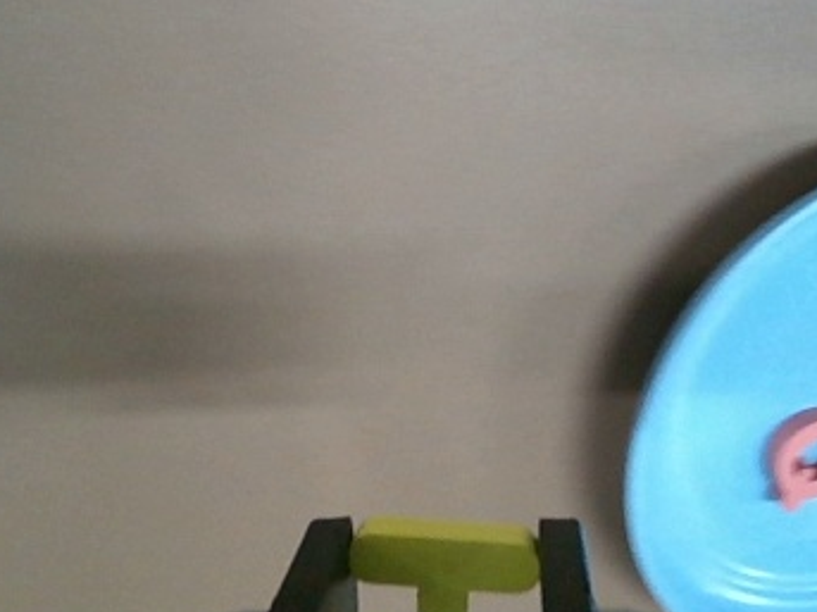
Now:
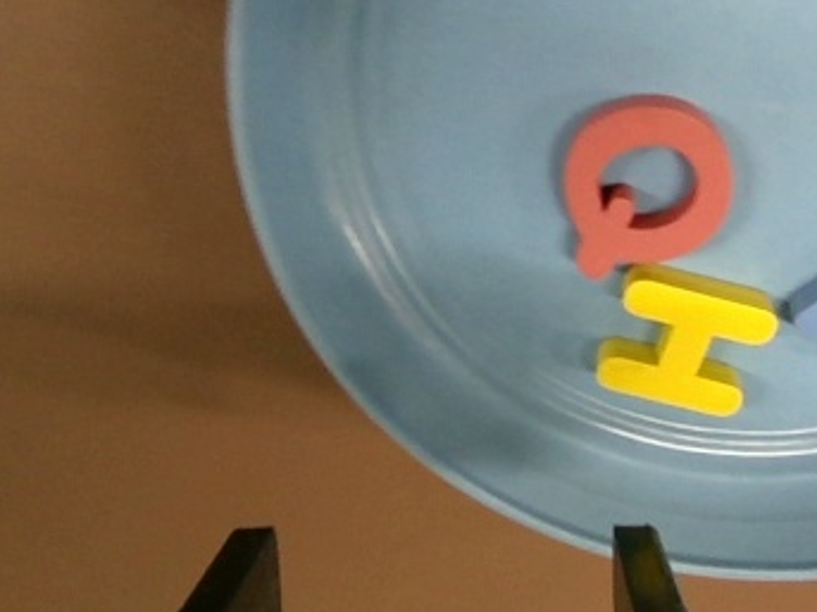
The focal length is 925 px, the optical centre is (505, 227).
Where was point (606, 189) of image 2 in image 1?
[797, 464]
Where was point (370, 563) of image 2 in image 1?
out of view
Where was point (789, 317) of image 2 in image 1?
out of view
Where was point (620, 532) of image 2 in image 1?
on the gripper
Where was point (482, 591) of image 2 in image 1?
out of view
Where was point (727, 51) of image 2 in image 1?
out of view
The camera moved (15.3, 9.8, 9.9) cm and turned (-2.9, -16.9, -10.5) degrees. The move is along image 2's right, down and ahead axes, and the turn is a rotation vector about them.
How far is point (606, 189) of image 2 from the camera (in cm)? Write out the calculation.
Same point in image 1: (797, 464)
Lens distortion: small
Corrected for the turn = (797, 464) rotated by (2.9, 16.9, 10.5) degrees = (1076, 528)
Disparity in x = 1076 − 606 = 470 px
Pixels from centre = 1076 − 505 = 571 px
Depth = (focal length × move right − pixels from centre × move ahead) / disparity = (925 × 15.3 − 571 × 9.9) / 470 = (14152.5 − 5652.9) / 470 = 8499.6 / 470 = 18.1 cm
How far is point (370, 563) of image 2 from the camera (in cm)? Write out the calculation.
Same point in image 1: out of view, so can't triangulate
Depth ≈ 23.8 cm
